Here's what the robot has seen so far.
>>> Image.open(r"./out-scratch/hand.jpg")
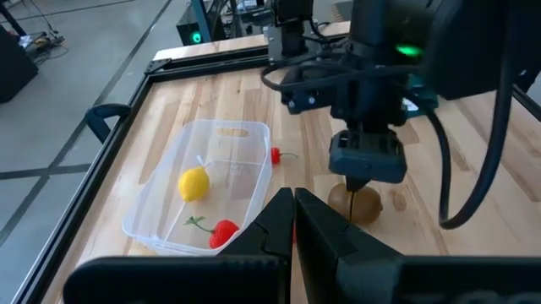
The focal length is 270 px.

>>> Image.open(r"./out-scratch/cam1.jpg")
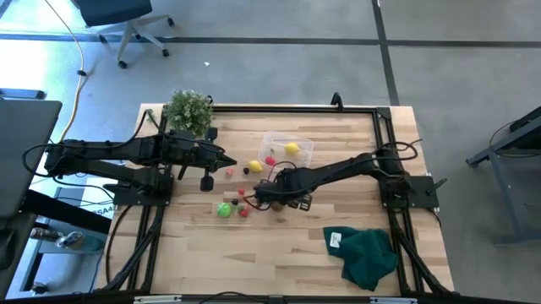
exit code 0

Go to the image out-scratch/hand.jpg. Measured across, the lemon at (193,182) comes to 48 millimetres.
